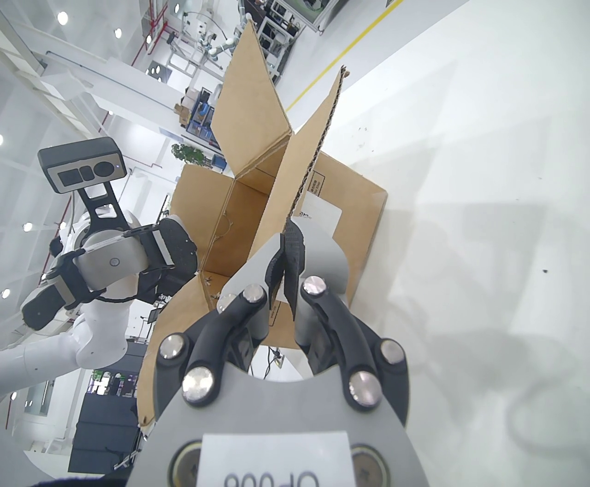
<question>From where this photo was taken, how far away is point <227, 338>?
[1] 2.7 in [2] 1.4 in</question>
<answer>[1]</answer>
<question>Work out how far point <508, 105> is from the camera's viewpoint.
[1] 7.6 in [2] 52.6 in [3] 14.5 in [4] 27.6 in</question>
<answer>[1]</answer>
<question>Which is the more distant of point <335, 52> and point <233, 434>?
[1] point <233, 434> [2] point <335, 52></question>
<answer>[2]</answer>
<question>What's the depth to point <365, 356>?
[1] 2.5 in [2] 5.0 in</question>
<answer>[1]</answer>
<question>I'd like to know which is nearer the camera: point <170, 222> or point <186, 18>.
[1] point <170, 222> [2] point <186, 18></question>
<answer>[1]</answer>
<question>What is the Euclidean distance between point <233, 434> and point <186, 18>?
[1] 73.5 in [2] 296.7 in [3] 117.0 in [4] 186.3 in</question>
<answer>[2]</answer>
